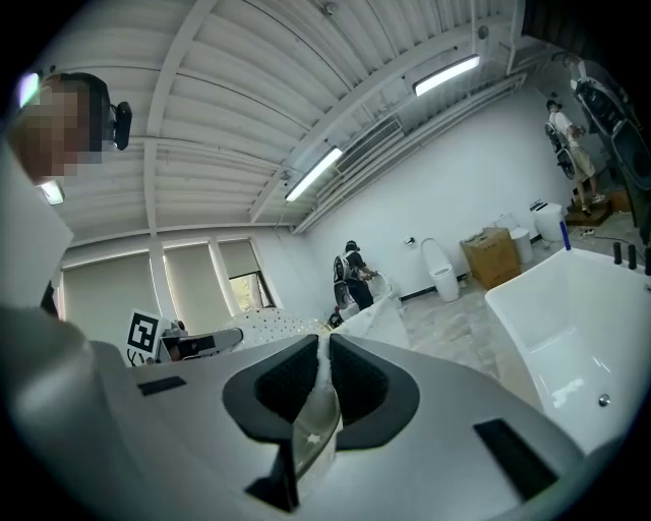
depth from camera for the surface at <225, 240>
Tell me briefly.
8.9 ft from the camera.
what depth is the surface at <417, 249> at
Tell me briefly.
Roughly 8.8 ft from the viewpoint.
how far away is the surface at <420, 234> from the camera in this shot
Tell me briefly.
It's 8.6 ft away.
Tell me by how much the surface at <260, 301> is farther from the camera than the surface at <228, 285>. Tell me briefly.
The surface at <260, 301> is farther by 1.7 ft.
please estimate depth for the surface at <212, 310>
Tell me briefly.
Approximately 6.9 ft.
